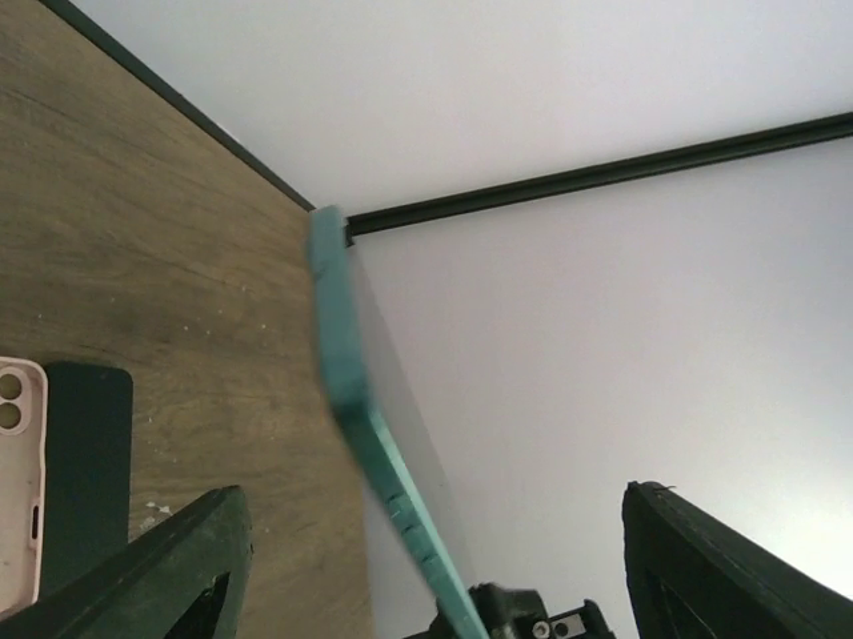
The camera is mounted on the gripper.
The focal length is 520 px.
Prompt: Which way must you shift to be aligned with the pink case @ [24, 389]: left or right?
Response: I'd say left.

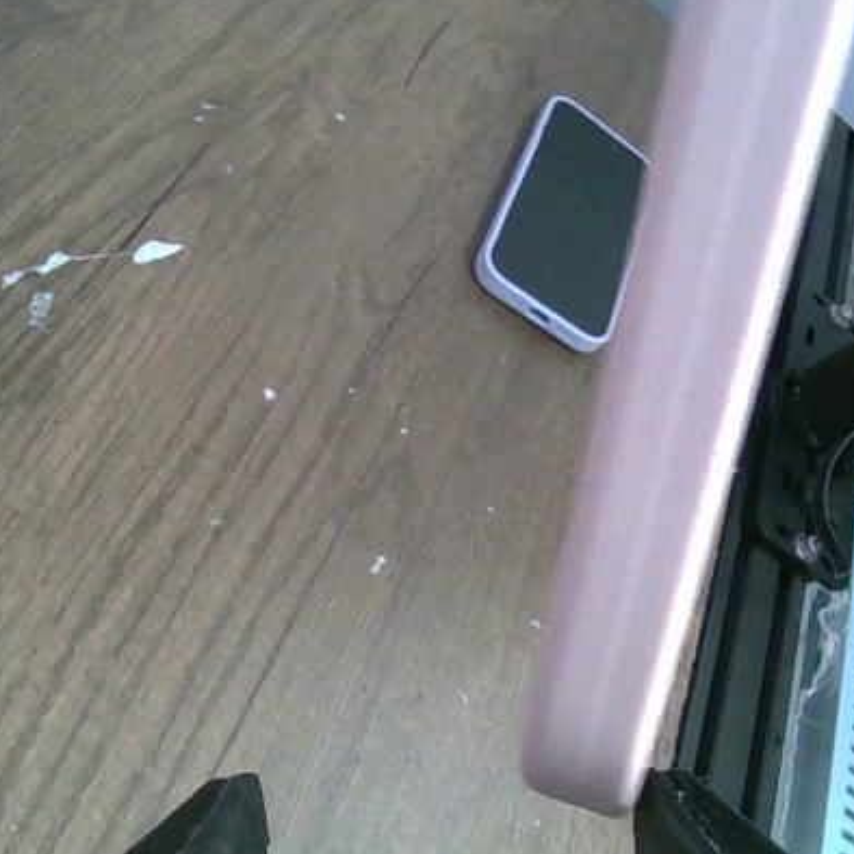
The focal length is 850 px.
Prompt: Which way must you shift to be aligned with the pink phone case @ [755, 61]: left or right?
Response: I'd say right.

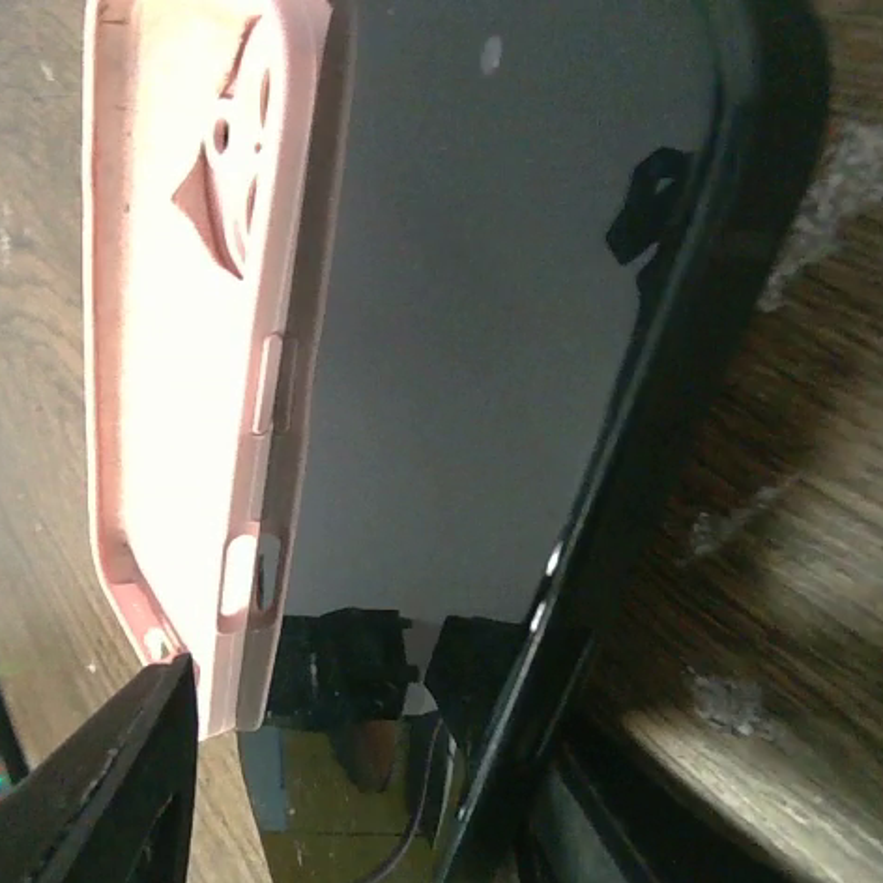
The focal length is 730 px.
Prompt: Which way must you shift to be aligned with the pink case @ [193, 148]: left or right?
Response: I'd say left.

